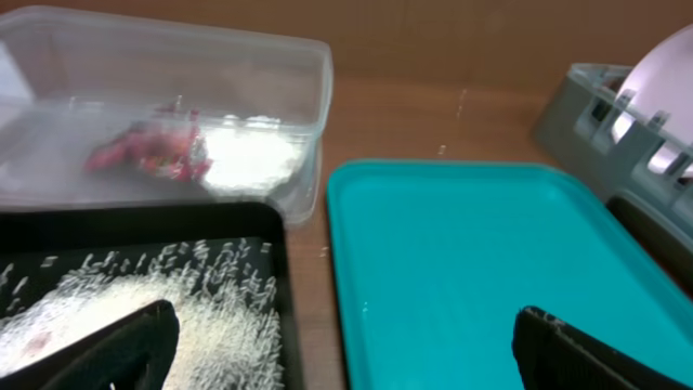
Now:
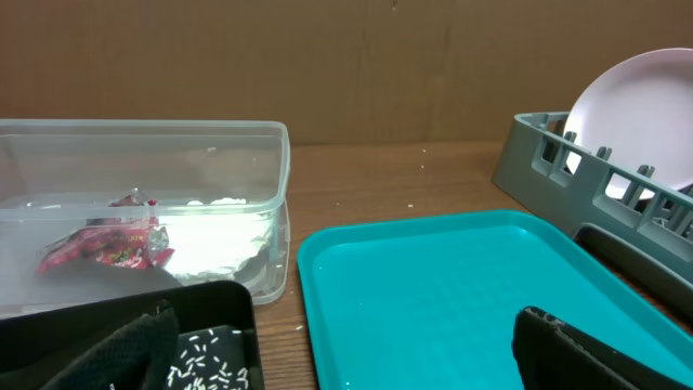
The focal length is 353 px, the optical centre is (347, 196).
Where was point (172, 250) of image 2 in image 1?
[212, 161]
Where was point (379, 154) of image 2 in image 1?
[417, 90]
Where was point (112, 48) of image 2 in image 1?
out of view
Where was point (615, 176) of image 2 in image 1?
[666, 145]
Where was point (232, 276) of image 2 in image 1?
[265, 193]
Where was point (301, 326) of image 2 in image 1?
[326, 248]
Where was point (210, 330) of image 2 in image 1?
[243, 239]
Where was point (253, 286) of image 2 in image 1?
[285, 205]
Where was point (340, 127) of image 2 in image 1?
[380, 56]
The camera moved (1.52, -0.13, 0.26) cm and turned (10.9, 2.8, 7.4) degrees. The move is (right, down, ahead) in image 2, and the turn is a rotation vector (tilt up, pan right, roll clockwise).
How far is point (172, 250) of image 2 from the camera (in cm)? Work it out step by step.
Same point in image 1: (212, 161)
Lens distortion: small
Corrected for the turn = (212, 161) rotated by (-10.9, -2.8, -7.4) degrees = (192, 247)
Parallax in x = 192 − 172 = 20 px
Pixels from centre = 192 − 347 = -155 px
Depth = (focal length × move right − pixels from centre × move ahead) ÷ parallax = (353 × 1.52 − (-155) × 0.26) ÷ 20 = (536.56 − (-40.3)) ÷ 20 = 576.86 ÷ 20 = 28.8 cm
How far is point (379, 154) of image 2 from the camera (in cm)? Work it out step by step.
Same point in image 1: (417, 90)
Lens distortion: small
Corrected for the turn = (417, 90) rotated by (-10.9, -2.8, -7.4) degrees = (388, 154)
Parallax in x = 388 − 379 = 9 px, too small to triangulate
Depth by eye ≈ 60.4 cm
